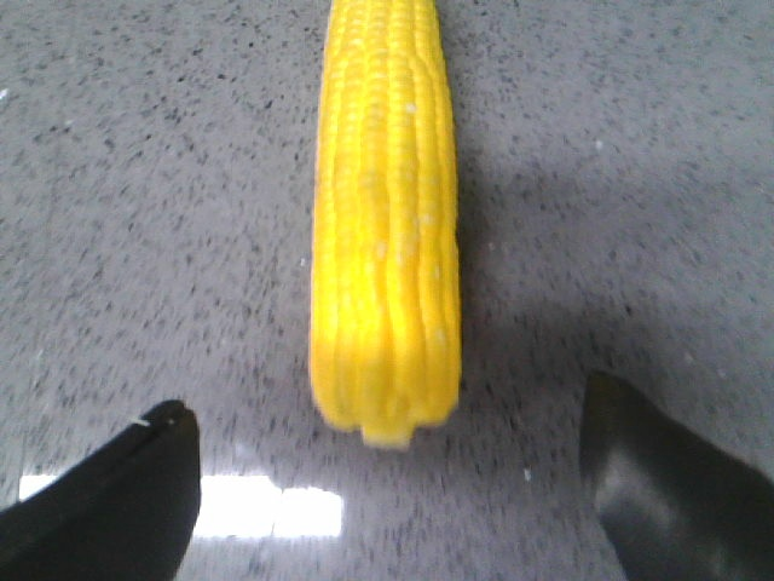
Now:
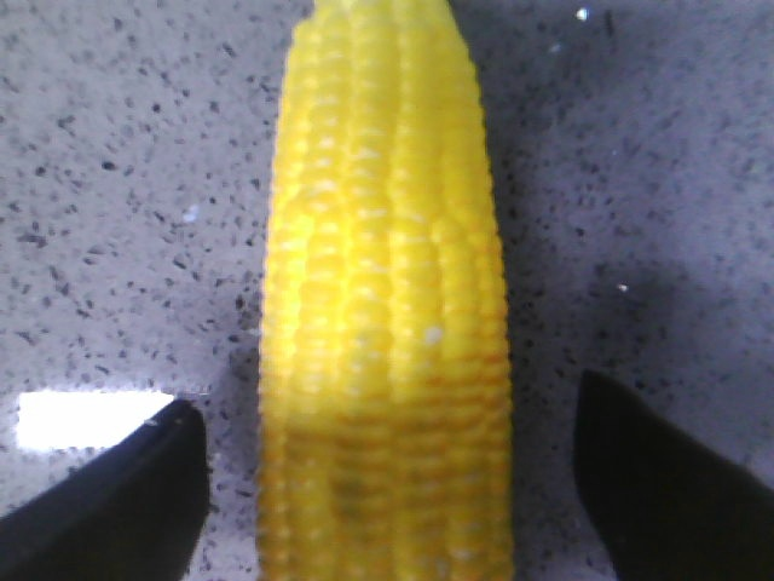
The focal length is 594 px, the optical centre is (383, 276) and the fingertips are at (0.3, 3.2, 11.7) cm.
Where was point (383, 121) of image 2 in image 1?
[385, 10]
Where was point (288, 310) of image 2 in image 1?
[334, 106]
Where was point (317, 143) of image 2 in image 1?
[351, 22]
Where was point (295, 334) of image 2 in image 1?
[339, 114]
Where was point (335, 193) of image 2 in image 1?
[360, 44]
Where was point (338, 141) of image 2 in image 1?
[361, 20]
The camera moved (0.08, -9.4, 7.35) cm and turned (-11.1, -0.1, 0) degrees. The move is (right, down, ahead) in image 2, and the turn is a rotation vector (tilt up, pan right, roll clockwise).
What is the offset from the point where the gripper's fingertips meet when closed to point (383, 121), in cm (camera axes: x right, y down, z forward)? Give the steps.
Match in image 1: (385, 10)
Lens distortion: small
With the camera's turn undone = (385, 10) rotated by (11.1, 0.1, 0) degrees = (386, -143)
Shift in y = -143 - 121 = -264 px
Pixels from centre = -143 - 276 = -419 px
Depth = (focal length * move down - pixels from centre * move ahead) / shift = (594 * (-9.4) - (-419) * 7.35) / (-264) = (-5583.6 - (-3079.65)) / (-264) = -2503.95 / (-264) = 9.5 cm
Right of the camera = (x - centre x) * depth / focal length = (383 - 383) * 9.5 / 594 = 0.0 cm
Down from the camera = (y - centre y) * depth / focal length = (121 - 276) * 9.5 / 594 = -2.5 cm
From the fingertips = (right, down, depth) - fingertips = (0.0, -2.5, 9.5) - (0.3, 3.2, 11.7) = (-0.3, -5.7, -2.2) cm
Between the fingers? no
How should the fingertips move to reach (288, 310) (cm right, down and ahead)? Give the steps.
Match in image 1: (334, 106)
Lens distortion: small
With the camera's turn undone = (334, 106) rotated by (11.1, 0.1, 0) degrees = (331, -28)
Shift in y = -28 - 310 = -338 px
Pixels from centre = -28 - 276 = -304 px
Depth = (focal length * move down - pixels from centre * move ahead) / shift = (594 * (-9.4) - (-304) * 7.35) / (-338) = (-5583.6 - (-2234.4)) / (-338) = -3349.2 / (-338) = 9.9 cm
Right of the camera = (x - centre x) * depth / focal length = (288 - 383) * 9.9 / 594 = -1.6 cm
Down from the camera = (y - centre y) * depth / focal length = (310 - 276) * 9.9 / 594 = 0.6 cm
From the fingertips = (right, down, depth) - fingertips = (-1.6, 0.6, 9.9) - (0.3, 3.2, 11.7) = (-1.9, -2.6, -1.8) cm
Between the fingers? no
